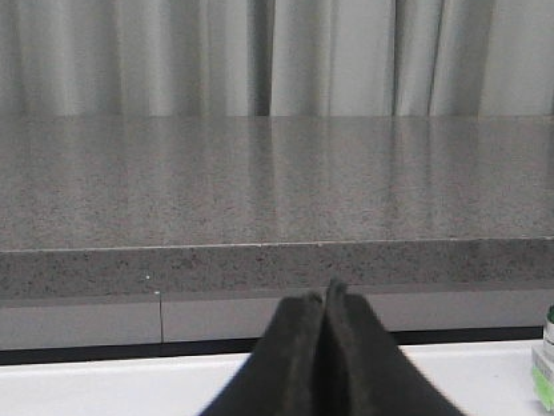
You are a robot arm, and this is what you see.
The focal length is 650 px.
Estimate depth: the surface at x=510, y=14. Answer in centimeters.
113.2 centimeters

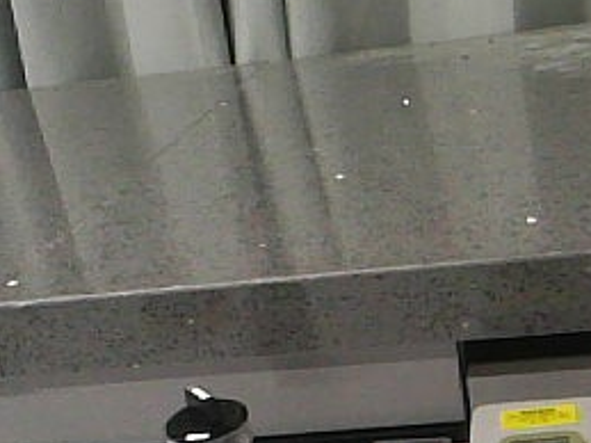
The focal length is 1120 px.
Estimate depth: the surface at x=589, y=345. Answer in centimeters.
51.4 centimeters

